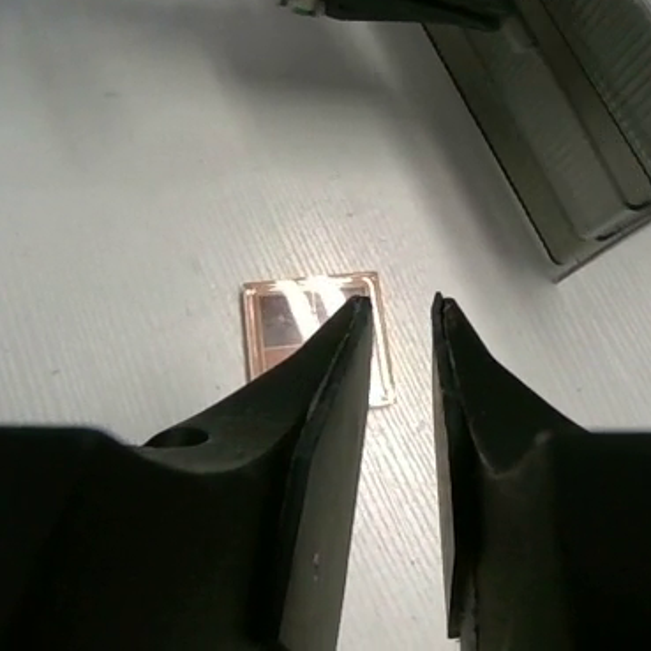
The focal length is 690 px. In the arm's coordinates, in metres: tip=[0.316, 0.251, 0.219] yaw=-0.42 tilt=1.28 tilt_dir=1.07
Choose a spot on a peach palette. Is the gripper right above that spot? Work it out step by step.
Peach palette: at (290, 327)
Spot straight below the gripper: (306, 424)
Offset right in the image ≈ -0.011 m
Offset up in the image ≈ 0.045 m
Image right, in the arm's axes = (cos(yaw), sin(yaw)) = (cos(-0.42), sin(-0.42)) = (0.913, -0.408)
Image up, in the arm's axes = (-sin(yaw), cos(yaw)) = (0.408, 0.913)
Move = offset right × image right + offset up × image up = -0.011 × (0.913, -0.408) + 0.045 × (0.408, 0.913) = (0.008, 0.046) m
Goal = tip + move = (0.316, 0.251) + (0.008, 0.046) = (0.324, 0.297) m
Distance to move = √(0.008² + 0.046²) = 0.047 m
Lined up (within 0.02 m)? 0.047 ≥ 0.02, so no
